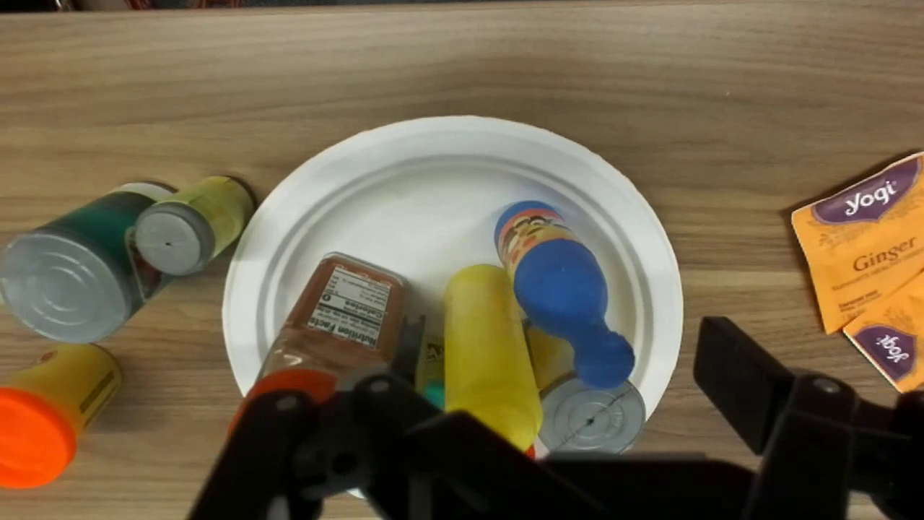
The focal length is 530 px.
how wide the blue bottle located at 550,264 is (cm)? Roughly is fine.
3 centimeters
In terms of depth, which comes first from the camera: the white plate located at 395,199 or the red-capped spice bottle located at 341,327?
The red-capped spice bottle, I think.
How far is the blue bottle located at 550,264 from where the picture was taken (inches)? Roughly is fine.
It's roughly 7 inches from the lens.
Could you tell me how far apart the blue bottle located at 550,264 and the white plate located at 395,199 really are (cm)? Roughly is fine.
That's roughly 9 centimeters.
